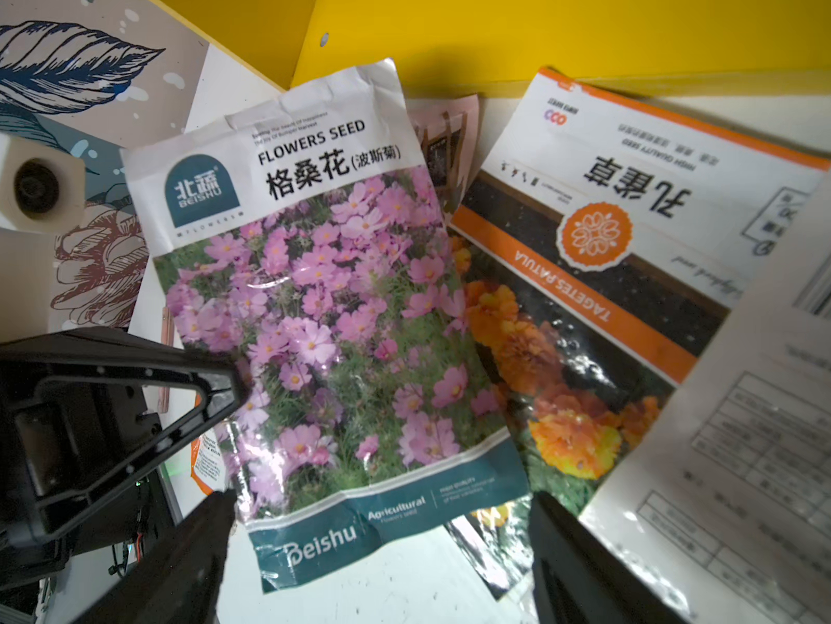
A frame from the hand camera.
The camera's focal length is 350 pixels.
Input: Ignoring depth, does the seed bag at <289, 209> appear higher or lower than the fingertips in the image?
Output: In the image, the seed bag at <289, 209> appears higher than the fingertips.
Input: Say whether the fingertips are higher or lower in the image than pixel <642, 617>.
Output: The fingertips are higher in the image.
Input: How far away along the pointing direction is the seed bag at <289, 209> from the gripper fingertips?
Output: 7.4 centimetres along the approach axis.
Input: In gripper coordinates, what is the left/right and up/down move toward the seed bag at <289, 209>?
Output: You'd move 3.5 centimetres left and 5.9 centimetres up.
